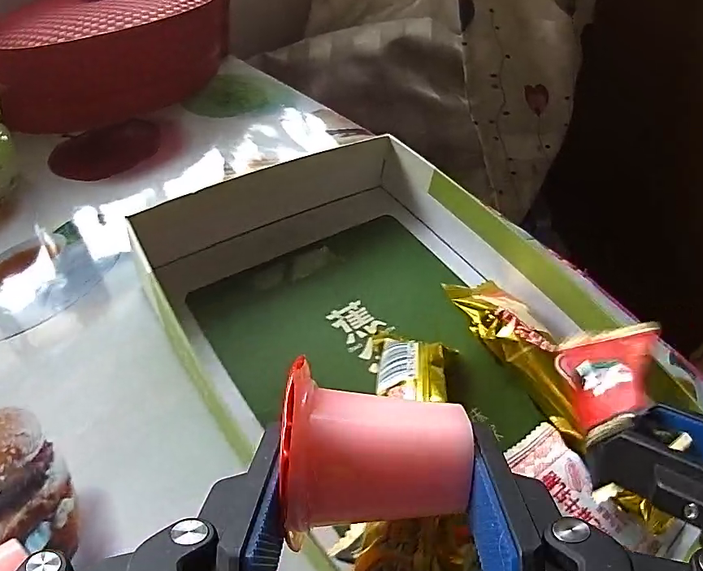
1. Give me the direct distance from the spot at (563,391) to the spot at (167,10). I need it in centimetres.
about 35.3 centimetres
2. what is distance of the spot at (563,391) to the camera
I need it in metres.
about 0.176 metres
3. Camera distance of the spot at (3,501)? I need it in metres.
about 0.141 metres
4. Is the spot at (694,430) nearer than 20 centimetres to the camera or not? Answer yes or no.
yes
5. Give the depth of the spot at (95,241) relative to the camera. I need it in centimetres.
about 23.9 centimetres
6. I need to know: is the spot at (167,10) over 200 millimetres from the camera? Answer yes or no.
yes
